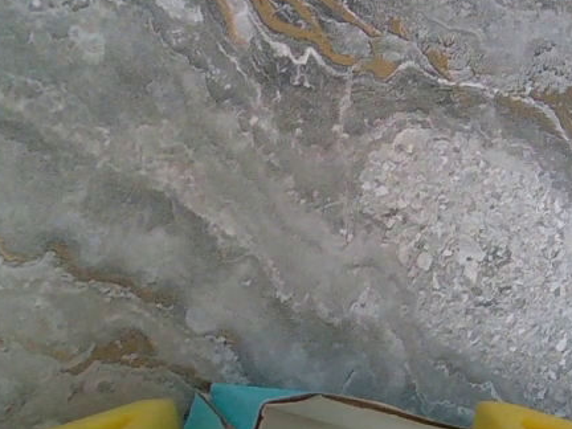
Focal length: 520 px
Input: How much distance separates the camera from point (88, 327) in metres?
Output: 0.096m
Input: How far is point (235, 399) from where the picture was taken in metres?
Output: 0.097m
Input: Tell me how far it is between point (220, 409) and point (142, 171). (Unit: metres)
Output: 0.047m
Input: Give me the depth of point (82, 396). (Unit: metres)
Output: 0.095m
Input: What's the depth to point (158, 385) in metres?
Output: 0.099m
Input: What's the straight distance from point (82, 396) over to point (88, 327) in metres?
Output: 0.012m
Input: What's the distance from my viewpoint to point (142, 171) in metres?
Output: 0.100m
